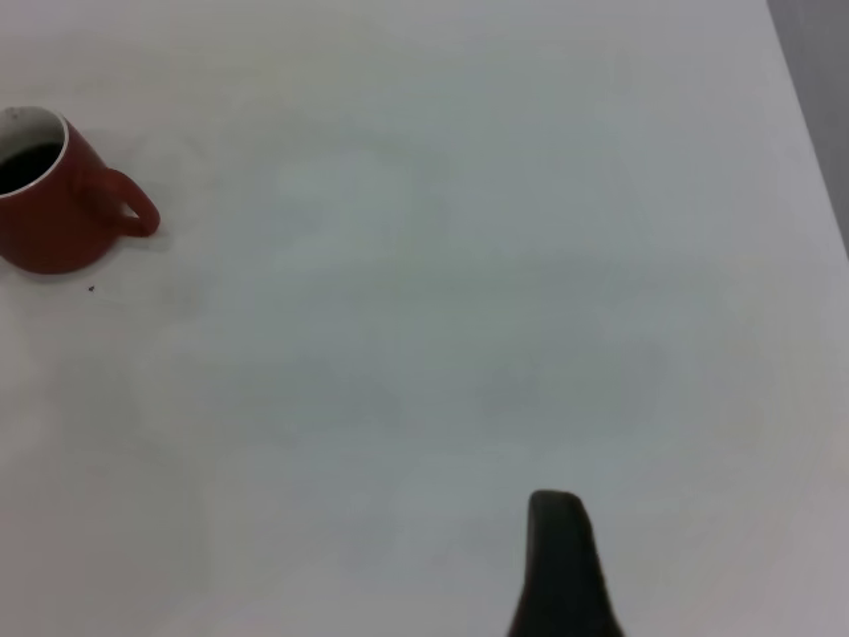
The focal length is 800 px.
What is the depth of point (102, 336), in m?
0.547
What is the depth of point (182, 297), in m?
0.559
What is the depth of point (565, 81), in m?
0.640
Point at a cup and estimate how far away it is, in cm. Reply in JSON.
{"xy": [53, 205], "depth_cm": 51.0}
